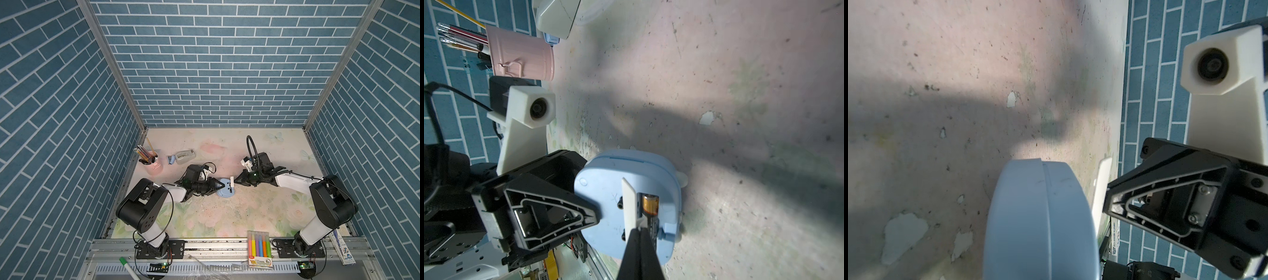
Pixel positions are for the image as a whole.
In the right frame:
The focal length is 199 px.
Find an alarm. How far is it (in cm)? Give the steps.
Location: (1039, 246)
Opposite edges: (985, 242), (1096, 242)
Size in the image = 1096 - 985 = 111 px
Real size ≈ 4.1 cm
Depth = focal length * real size / size in the image = 199 * 4.1 / 111 = 7.4 cm
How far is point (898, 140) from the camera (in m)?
0.081
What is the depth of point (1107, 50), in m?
0.356
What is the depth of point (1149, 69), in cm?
58.0
